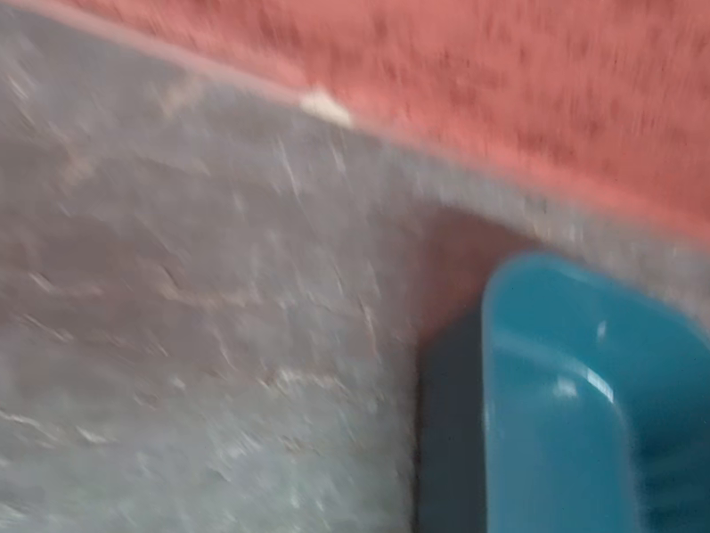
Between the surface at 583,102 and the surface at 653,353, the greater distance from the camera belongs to the surface at 583,102.
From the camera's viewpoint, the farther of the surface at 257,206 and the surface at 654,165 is the surface at 654,165.
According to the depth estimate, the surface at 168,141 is 312 mm from the camera.
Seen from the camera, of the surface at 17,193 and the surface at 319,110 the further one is the surface at 319,110.
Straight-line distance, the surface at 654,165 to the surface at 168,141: 356 mm.
